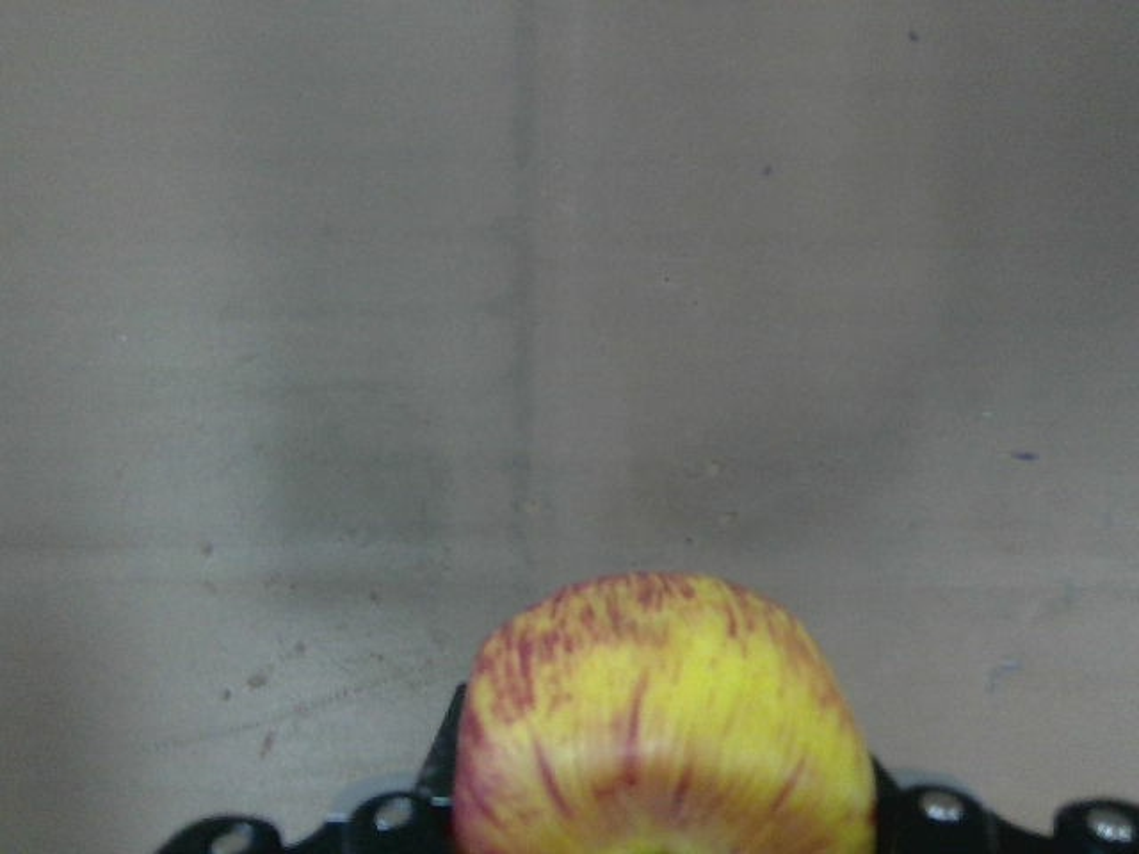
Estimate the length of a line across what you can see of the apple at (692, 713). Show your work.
Real span ≈ 5.6 cm
Edge pixels: (463, 713), (849, 713)
Span in the image = 849 − 463 = 386 px
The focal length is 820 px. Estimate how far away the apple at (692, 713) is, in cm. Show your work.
Depth = focal length × real span / span in the image = 820 × 5.6 / 386 = 11.9 cm
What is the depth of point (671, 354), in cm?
21.6
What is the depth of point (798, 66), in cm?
20.7
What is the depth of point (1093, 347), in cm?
21.4
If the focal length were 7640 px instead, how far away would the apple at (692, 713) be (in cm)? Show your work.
Depth = focal length × real span / span in the image = 7640 × 5.6 / 386 = 110.8 cm
